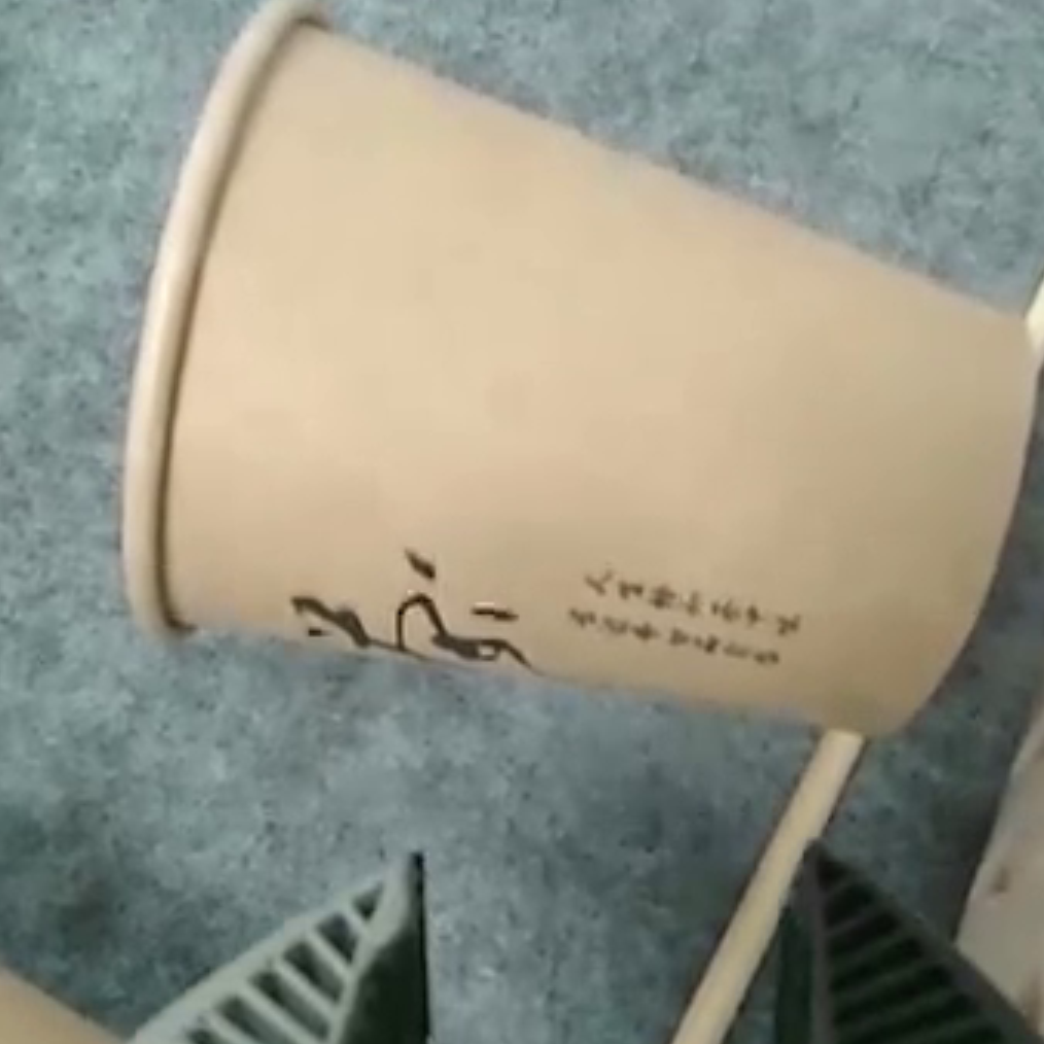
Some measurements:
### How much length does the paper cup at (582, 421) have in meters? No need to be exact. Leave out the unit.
0.09

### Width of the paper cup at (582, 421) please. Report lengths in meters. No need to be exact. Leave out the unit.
0.06

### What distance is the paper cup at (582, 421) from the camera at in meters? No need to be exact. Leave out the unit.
0.14

